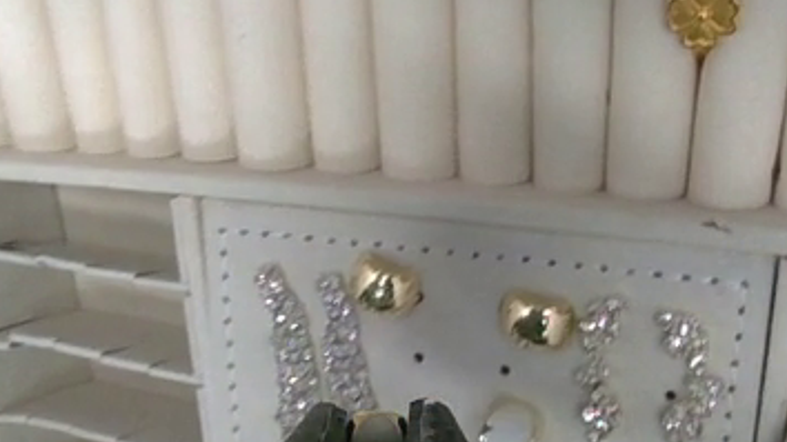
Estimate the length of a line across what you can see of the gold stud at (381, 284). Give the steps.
Actual span ≈ 1.3 cm
Edges: (350, 284), (421, 284)
Span in the image = 421 - 350 = 71 px
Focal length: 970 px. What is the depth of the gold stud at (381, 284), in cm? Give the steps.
Depth = focal length * actual span / span in the image = 970 * 1.3 / 71 = 17.8 cm
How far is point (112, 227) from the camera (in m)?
0.23
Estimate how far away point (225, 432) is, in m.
0.19
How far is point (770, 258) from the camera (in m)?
0.15
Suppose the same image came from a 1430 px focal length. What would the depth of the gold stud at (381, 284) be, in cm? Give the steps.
Depth = focal length * actual span / span in the image = 1430 * 1.3 / 71 = 26.2 cm
